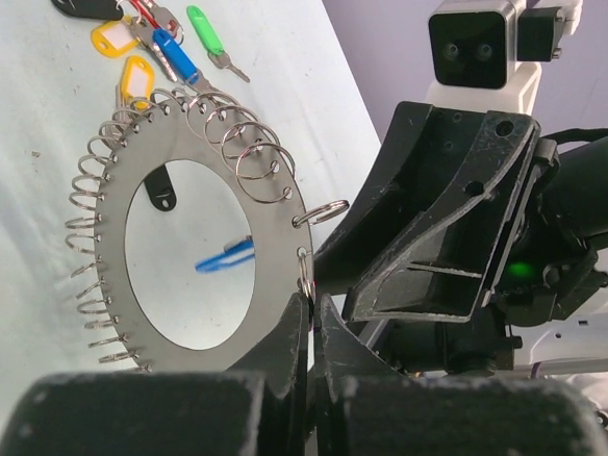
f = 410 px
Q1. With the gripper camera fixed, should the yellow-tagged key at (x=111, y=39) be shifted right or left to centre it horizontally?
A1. Right

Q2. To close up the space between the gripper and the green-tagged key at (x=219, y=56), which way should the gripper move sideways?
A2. Left

